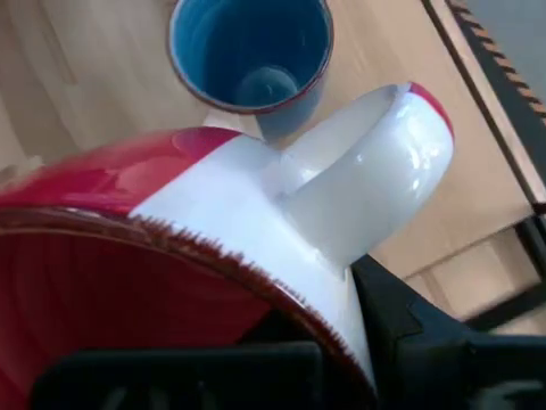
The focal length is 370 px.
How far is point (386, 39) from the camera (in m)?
0.298
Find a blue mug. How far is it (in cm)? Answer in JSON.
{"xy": [249, 46], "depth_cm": 24.5}
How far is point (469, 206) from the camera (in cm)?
28.4
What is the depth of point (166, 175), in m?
0.066
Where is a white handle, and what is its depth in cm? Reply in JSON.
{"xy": [371, 158], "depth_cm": 7.1}
